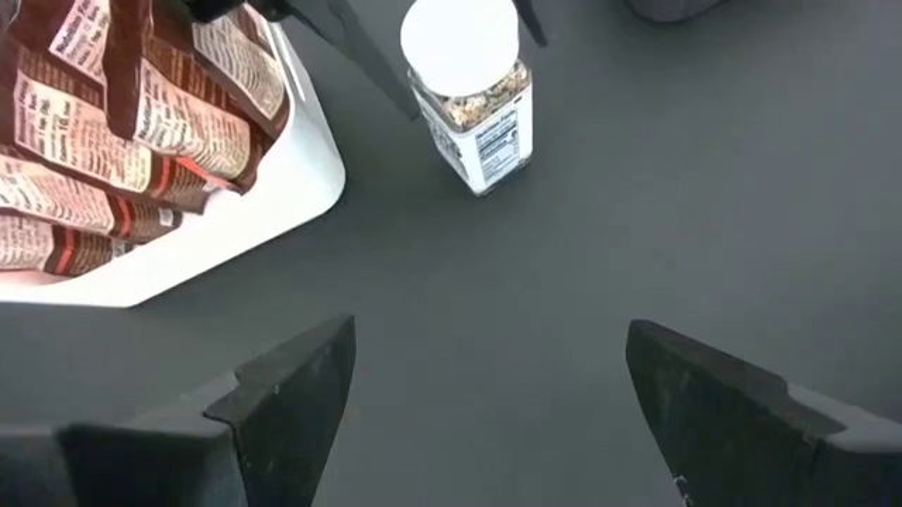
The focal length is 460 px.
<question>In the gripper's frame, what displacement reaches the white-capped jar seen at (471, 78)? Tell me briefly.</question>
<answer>You'd move 0.4 centimetres left, 5.8 centimetres up and 8.4 centimetres forward.</answer>
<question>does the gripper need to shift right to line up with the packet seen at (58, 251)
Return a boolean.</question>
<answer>false</answer>
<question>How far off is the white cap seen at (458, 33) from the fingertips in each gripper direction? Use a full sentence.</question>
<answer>Getting the fingertips onto the white cap seen at (458, 33) requires moving 0.9 centimetres left, 7.4 centimetres up and 9.0 centimetres forward.</answer>
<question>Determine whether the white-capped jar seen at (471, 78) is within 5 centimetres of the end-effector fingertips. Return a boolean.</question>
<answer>false</answer>
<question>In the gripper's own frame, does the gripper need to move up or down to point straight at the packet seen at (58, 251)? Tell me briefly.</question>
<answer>Go down.</answer>
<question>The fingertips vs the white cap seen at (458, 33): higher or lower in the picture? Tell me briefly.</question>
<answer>In the picture, the fingertips appear lower than the white cap seen at (458, 33).</answer>
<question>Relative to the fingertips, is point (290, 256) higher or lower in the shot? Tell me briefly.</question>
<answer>Point (290, 256) is higher in the shot.</answer>
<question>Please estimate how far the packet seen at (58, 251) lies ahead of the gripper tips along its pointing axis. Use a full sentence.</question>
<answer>Along the tool axis, the packet seen at (58, 251) sits beyond the tool tip by 12.8 centimetres.</answer>
